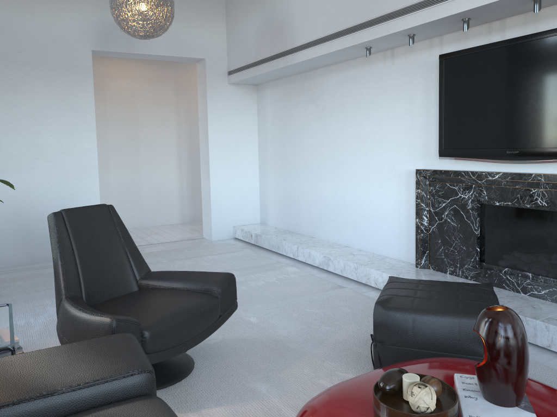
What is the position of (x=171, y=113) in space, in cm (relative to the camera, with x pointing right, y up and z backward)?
(-159, 112, -712)

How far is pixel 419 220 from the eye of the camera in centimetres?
369

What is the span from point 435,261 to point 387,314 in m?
1.57

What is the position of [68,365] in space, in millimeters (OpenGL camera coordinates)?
(-681, -574, -1564)

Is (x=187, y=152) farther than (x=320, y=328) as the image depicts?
Yes

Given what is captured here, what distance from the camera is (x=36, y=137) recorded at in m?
4.83

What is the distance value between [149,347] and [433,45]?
2850 millimetres

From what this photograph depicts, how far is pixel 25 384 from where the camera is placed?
4.78 ft

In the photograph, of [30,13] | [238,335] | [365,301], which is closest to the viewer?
[238,335]

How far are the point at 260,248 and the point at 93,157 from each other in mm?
2036

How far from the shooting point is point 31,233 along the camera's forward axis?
4862mm

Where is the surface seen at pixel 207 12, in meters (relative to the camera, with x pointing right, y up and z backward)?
(-0.83, 2.07, -5.63)

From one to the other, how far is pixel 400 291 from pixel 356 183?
209 centimetres

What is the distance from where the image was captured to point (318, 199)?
4.99 meters

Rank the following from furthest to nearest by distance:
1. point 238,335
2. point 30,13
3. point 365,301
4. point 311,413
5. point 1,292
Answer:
point 30,13, point 1,292, point 365,301, point 238,335, point 311,413

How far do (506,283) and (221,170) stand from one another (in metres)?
3.58

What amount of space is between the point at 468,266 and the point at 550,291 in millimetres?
588

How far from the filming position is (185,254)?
507 centimetres

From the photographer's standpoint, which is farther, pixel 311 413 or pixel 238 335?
pixel 238 335

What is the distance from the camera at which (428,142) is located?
365 centimetres

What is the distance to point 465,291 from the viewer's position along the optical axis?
94.2 inches

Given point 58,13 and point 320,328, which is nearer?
point 320,328

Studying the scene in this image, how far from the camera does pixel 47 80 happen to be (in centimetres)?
484
